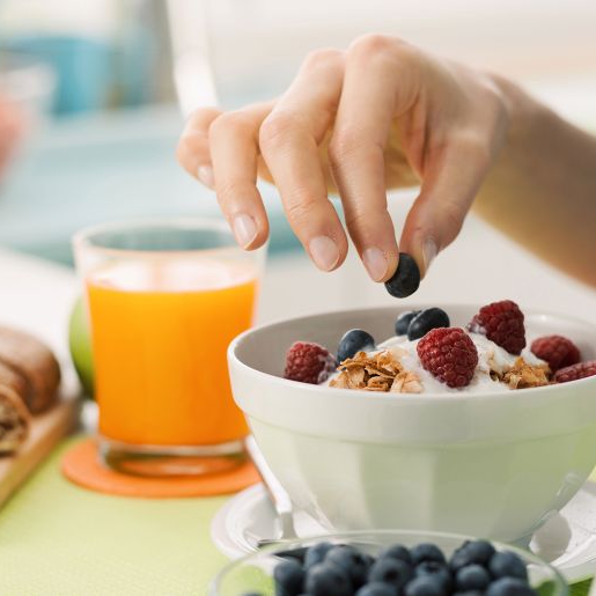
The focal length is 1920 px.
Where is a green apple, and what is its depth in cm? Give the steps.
Position in the image: (81, 345)
Edges: (78, 299), (87, 396)
Size in pixels = sqrt((87 - 78)^2 + (396 - 299)^2) = 97 px
Actual size: about 4.7 cm
Distance from the camera = focal length * actual size / size in pixels = 1920 * 4.7 / 97 = 93.0 cm
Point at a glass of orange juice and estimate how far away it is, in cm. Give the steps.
Position in the image: (166, 341)
Edges: (161, 221), (173, 473)
Size in pixels = sqrt((173 - 161)^2 + (473 - 221)^2) = 252 px
Actual size: about 11.3 cm
Distance from the camera = focal length * actual size / size in pixels = 1920 * 11.3 / 252 = 86.1 cm
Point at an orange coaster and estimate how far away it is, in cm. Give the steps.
Position in the image: (148, 487)
Edges: (60, 469), (255, 483)
Size in pixels = sqrt((255 - 60)^2 + (483 - 469)^2) = 196 px
Actual size: about 8.5 cm
Distance from the camera = focal length * actual size / size in pixels = 1920 * 8.5 / 196 = 83.3 cm
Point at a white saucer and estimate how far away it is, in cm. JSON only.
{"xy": [551, 542], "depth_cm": 73.1}
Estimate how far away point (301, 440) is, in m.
0.695
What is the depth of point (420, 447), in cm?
68.2
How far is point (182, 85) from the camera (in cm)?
196.3
